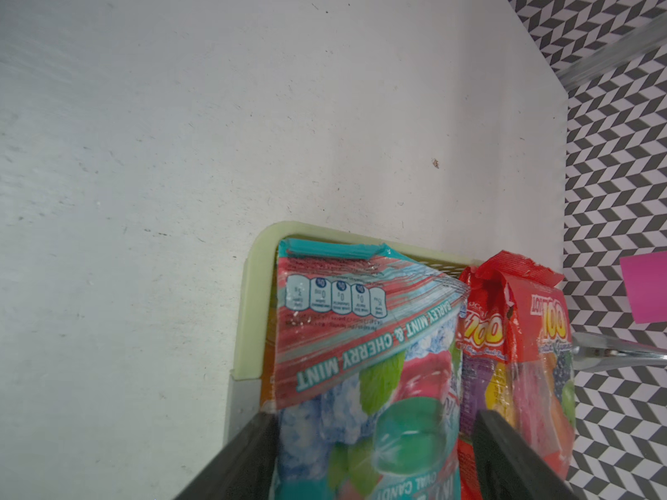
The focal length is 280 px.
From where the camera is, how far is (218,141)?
0.656 ft

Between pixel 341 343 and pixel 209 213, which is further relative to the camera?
pixel 209 213

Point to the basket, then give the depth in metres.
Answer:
(248, 302), 0.118 metres

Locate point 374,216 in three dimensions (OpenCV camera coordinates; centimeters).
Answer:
(4.1, -2.9, 26.8)

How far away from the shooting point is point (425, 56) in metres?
0.34

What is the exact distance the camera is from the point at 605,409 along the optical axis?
38.7 cm

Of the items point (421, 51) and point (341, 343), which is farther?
point (421, 51)

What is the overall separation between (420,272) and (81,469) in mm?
197

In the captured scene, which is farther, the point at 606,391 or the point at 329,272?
the point at 606,391

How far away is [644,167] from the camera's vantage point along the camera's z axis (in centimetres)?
41.8

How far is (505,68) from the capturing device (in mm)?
454

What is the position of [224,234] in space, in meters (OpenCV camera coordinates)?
(-0.073, -0.009, 0.196)

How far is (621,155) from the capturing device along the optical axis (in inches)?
17.56

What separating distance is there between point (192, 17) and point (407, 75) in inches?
8.44

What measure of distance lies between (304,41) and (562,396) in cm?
32.6

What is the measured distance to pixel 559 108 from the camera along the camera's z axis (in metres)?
0.58

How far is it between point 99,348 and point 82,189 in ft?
0.26

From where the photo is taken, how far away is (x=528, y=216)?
0.46m
